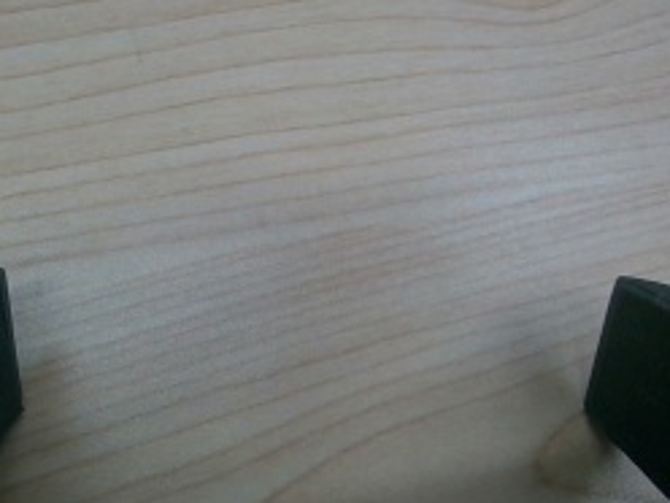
Is the separation between the spot at (328,366) and the camera under 20 cm?
1) Yes
2) No

1

Give an estimate of the distance between the spot at (328,366) and the spot at (322,6).
1) 8.5 cm
2) 13.3 cm

1

ok so the spot at (476,390) and the spot at (322,6), which one is further away from the camera in this shot
1) the spot at (476,390)
2) the spot at (322,6)

2

